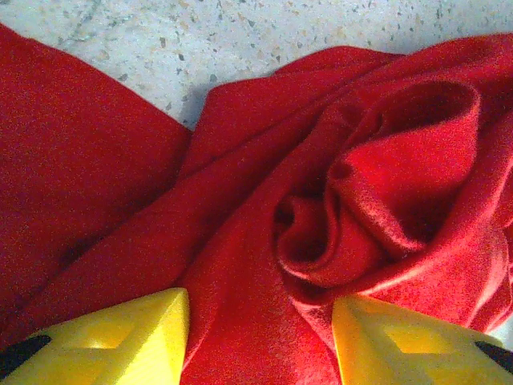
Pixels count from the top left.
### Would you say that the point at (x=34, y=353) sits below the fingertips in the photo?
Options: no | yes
yes

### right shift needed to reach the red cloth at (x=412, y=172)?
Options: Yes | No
Yes

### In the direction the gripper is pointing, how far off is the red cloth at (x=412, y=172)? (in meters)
0.017 m

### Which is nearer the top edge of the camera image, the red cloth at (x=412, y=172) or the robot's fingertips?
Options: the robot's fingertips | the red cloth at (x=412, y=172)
the red cloth at (x=412, y=172)

